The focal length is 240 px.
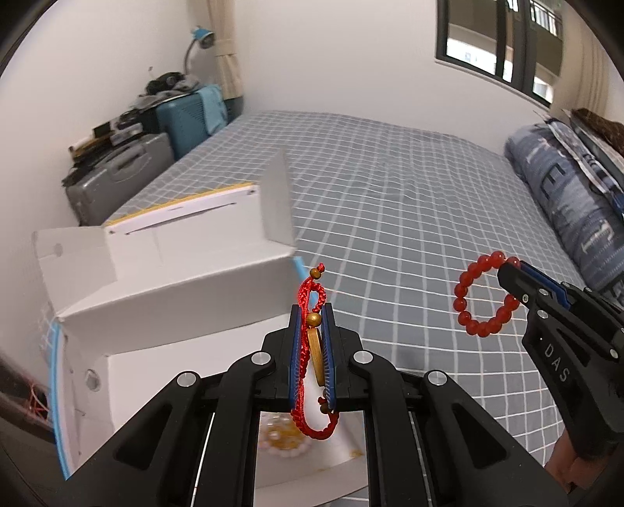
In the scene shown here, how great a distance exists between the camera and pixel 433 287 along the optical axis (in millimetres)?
383

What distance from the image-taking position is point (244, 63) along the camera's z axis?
3.001 feet

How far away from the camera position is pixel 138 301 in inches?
8.30

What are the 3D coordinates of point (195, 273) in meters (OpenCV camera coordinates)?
(-0.120, 0.018, 0.230)

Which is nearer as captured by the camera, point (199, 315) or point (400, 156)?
point (199, 315)

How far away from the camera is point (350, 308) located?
0.352m

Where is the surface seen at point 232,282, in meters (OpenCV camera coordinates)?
(-0.084, 0.029, 0.249)

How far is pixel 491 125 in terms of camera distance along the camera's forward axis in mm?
796

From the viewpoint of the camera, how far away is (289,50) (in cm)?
83.8

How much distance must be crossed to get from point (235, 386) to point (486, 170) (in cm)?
111.4

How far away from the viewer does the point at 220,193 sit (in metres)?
0.432

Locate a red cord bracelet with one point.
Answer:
(308,308)

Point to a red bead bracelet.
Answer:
(486, 298)

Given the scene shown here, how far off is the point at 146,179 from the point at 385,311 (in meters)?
0.897

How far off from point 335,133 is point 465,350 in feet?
2.967

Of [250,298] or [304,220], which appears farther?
[304,220]

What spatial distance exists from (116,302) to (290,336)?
0.235 meters

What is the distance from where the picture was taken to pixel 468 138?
2.929 ft

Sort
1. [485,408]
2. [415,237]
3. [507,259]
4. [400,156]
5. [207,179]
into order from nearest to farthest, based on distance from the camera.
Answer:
[507,259] → [485,408] → [415,237] → [207,179] → [400,156]

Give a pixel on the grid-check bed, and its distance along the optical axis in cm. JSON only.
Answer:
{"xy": [409, 218], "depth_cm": 54.2}
